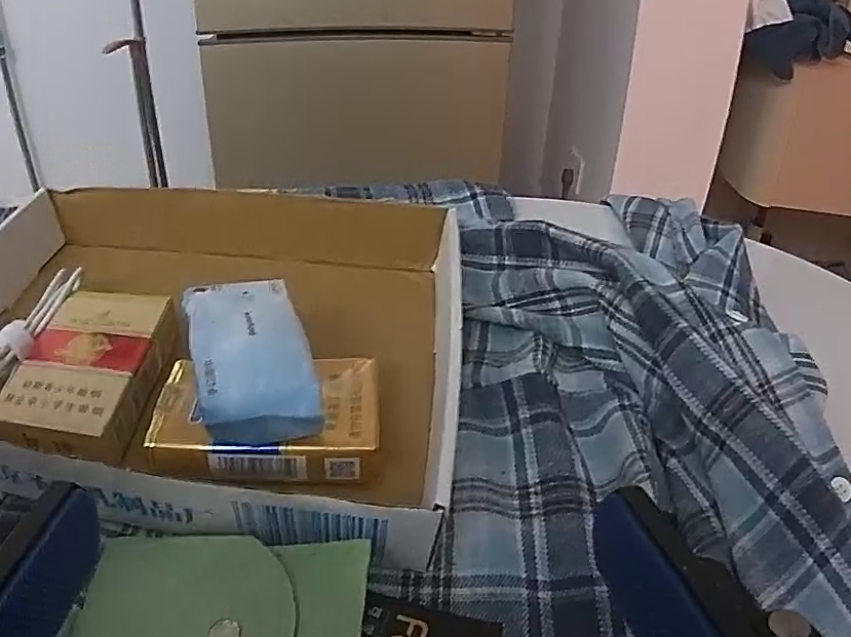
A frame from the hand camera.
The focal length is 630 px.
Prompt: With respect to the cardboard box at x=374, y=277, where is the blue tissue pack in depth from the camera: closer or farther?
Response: closer

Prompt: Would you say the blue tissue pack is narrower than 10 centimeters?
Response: Yes

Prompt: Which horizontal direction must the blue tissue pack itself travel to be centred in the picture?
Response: right

